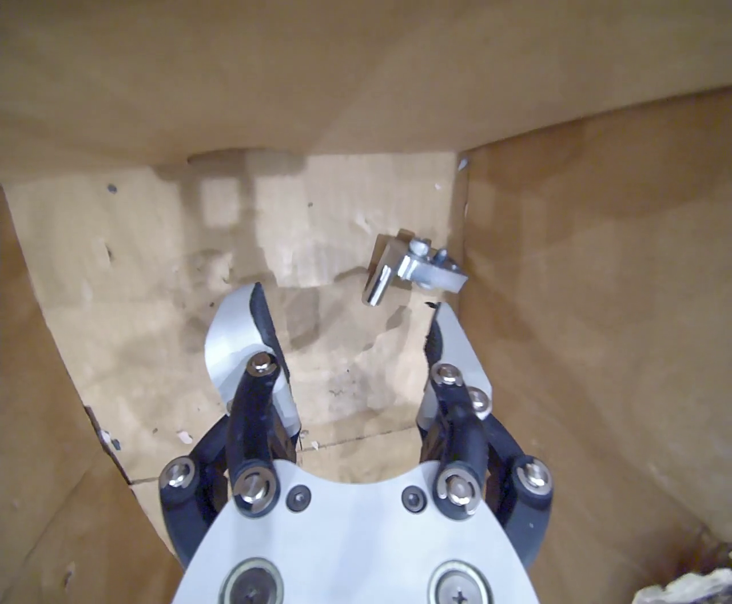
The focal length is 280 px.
- Estimate, in the real 3D scene, the distance from the box @ 572,286 to the point at 537,257. Use cm.
- 1.9 centimetres
- Give the depth of the box @ 572,286 relative to the camera.
[A] 2.8 centimetres [B] 1.4 centimetres [C] 10.2 centimetres [D] 5.3 centimetres
- C
- From where this photo was taken, how far away is the small metal bracket @ 412,269?
[A] 29.1 centimetres [B] 13.4 centimetres [C] 6.1 centimetres
- B
- What distance separates the point at 78,433 from the camera?
[A] 13.2 centimetres [B] 8.4 centimetres
- A
- Camera-to-point at 160,545 range?
[A] 3.6 centimetres [B] 6.1 centimetres [C] 10.4 centimetres [D] 17.8 centimetres
- D
